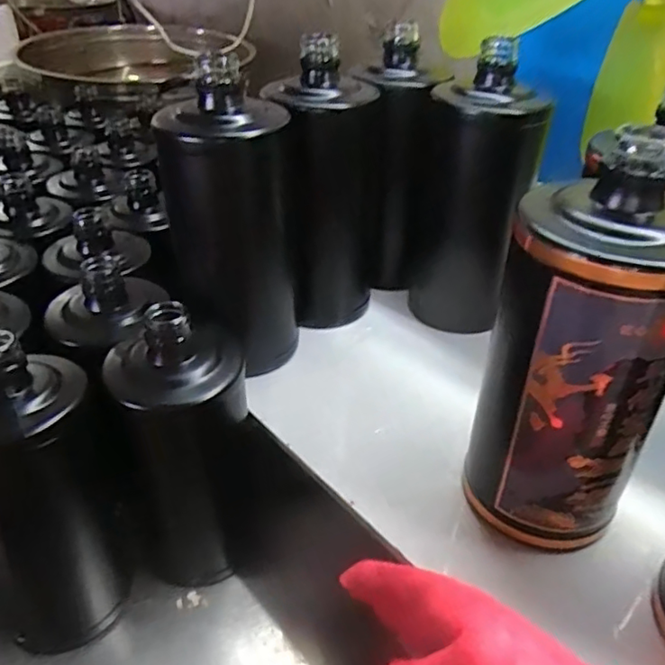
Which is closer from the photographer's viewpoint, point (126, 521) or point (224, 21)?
point (126, 521)

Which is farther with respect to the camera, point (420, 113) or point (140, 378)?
point (420, 113)

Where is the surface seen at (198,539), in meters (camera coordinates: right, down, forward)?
(-0.122, 0.189, 0.536)

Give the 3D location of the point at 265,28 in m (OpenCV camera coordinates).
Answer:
(-0.096, -0.435, 0.836)

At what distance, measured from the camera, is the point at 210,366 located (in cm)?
33.0

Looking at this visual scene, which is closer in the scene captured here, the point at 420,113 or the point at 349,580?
the point at 349,580

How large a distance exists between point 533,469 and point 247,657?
215 millimetres

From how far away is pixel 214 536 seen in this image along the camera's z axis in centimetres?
54.1

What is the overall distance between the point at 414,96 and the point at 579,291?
238 mm

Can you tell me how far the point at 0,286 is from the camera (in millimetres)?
405

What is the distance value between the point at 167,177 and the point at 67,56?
706 mm

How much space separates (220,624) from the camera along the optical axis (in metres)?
0.384

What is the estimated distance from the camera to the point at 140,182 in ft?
1.616

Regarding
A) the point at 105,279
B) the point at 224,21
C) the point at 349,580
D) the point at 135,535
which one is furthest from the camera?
the point at 224,21

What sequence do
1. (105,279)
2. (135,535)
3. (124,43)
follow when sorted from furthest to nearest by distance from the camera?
(124,43) → (135,535) → (105,279)

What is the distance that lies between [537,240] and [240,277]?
0.260 meters

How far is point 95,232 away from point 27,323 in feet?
0.298

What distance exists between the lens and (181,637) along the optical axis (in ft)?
1.230

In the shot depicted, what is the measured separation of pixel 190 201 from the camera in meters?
0.371

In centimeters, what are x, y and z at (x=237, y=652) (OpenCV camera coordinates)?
(-6.0, 20.2, 36.9)

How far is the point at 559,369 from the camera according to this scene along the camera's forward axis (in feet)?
0.786

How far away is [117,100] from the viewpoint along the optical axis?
0.715m

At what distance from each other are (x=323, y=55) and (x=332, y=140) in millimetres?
55
